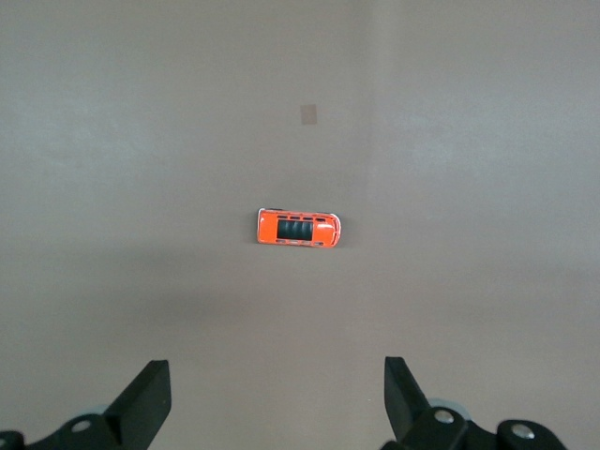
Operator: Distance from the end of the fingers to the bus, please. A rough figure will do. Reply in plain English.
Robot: The Euclidean distance from the gripper fingertips to the bus is 35 cm.
